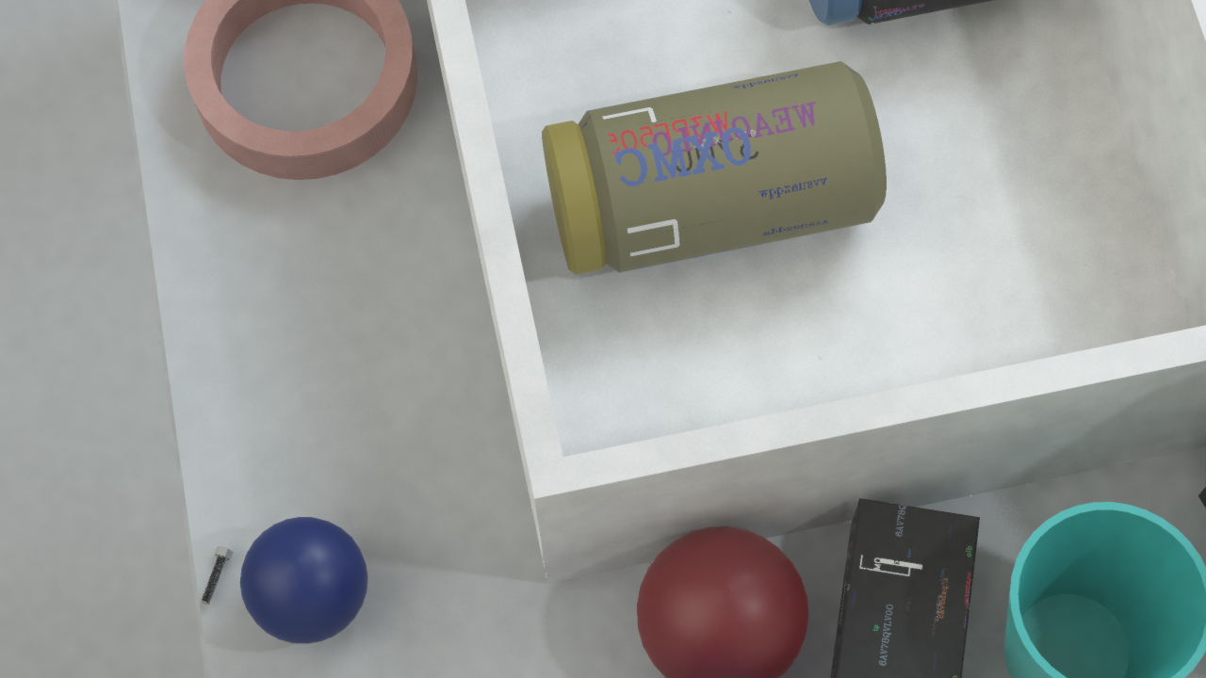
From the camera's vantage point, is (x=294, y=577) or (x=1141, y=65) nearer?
(x=294, y=577)

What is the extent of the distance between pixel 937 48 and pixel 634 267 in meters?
0.180

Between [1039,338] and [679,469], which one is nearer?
[679,469]

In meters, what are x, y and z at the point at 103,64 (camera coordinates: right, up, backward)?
(-0.384, 0.211, -1.681)

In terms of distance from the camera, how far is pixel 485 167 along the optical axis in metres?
0.824

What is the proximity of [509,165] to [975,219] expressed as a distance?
0.203 metres

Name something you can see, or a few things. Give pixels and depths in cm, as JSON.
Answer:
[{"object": "ball", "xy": [722, 606], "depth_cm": 81.7}, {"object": "bolt", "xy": [216, 573], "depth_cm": 88.8}]

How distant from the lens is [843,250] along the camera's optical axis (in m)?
0.936

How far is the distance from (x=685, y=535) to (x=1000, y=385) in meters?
0.139

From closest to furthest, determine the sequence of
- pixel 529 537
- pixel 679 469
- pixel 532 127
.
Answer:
pixel 679 469, pixel 529 537, pixel 532 127

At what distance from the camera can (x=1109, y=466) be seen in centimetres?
90.3

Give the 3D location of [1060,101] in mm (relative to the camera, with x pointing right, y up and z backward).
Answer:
(201, 104, -960)

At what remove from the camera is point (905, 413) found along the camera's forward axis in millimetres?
786

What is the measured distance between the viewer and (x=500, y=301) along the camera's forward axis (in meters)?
0.804

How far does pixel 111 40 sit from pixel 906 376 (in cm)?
95.6

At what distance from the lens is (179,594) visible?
153.1cm

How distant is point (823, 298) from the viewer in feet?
3.046

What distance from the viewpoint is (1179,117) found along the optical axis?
0.885 m
